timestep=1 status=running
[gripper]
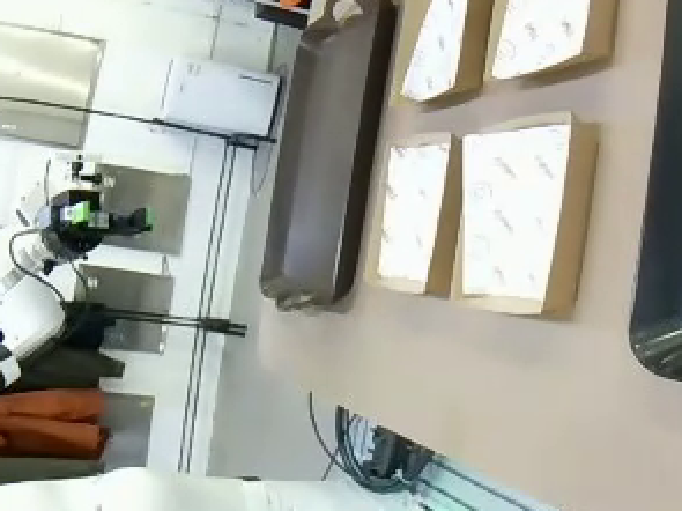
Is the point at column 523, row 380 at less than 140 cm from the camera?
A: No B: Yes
B
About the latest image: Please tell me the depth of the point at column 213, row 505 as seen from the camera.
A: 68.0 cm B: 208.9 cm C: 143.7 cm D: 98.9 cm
D
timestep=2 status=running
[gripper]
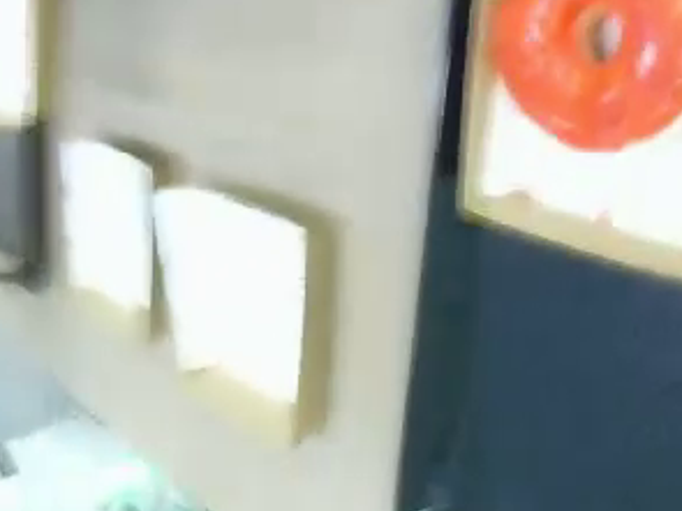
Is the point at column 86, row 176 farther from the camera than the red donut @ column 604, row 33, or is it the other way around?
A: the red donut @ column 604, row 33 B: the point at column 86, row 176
B
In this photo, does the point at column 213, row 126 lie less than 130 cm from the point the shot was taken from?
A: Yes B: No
A
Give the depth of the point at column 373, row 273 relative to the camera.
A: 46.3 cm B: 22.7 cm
A
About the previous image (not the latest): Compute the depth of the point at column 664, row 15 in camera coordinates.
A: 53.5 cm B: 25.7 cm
A
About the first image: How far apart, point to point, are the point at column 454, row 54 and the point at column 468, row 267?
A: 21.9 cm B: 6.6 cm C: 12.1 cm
A
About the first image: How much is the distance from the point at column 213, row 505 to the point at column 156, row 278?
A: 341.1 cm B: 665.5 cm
A
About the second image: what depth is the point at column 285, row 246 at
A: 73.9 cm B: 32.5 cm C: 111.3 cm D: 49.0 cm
D
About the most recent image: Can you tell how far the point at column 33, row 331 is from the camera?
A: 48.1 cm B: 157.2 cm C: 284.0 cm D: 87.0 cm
D
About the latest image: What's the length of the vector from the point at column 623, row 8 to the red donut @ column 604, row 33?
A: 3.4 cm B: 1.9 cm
B
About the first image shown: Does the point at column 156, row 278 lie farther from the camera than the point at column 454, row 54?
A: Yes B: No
A
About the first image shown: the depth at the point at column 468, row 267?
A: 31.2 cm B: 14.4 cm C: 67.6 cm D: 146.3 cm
C
